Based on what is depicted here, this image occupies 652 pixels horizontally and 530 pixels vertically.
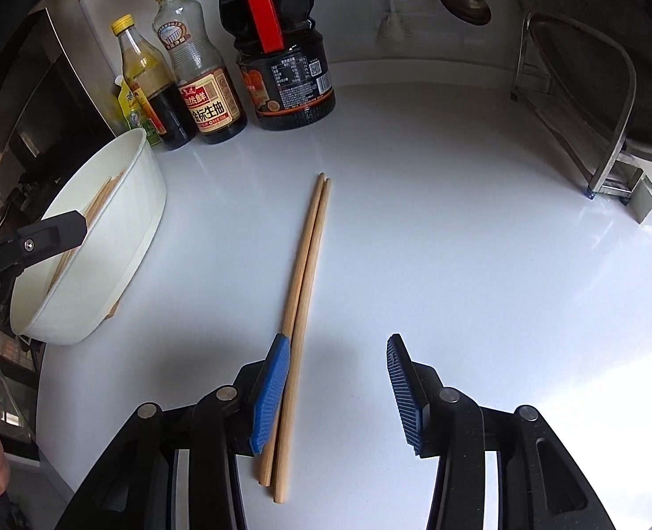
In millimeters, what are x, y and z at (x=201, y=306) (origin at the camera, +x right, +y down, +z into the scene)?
(-95, 30, 190)

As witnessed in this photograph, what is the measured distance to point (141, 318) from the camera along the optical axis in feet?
0.645

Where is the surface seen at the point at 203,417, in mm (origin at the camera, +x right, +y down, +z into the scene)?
(-36, 43, 63)

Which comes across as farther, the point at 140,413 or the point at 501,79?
the point at 501,79

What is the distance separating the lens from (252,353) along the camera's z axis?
163mm

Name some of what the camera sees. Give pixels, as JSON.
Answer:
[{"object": "metal rack", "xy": [594, 111]}]

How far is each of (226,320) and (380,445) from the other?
0.419 feet

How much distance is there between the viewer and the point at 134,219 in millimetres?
199

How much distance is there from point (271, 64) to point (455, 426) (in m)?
0.315

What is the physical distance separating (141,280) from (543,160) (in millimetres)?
429

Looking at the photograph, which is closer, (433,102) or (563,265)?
(563,265)

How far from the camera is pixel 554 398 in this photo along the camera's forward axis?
0.106 meters

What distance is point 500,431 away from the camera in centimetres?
6.0

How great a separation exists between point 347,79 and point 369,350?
382 millimetres

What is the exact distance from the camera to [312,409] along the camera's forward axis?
13.8 cm

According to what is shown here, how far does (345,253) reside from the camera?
0.189 meters

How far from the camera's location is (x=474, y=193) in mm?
197
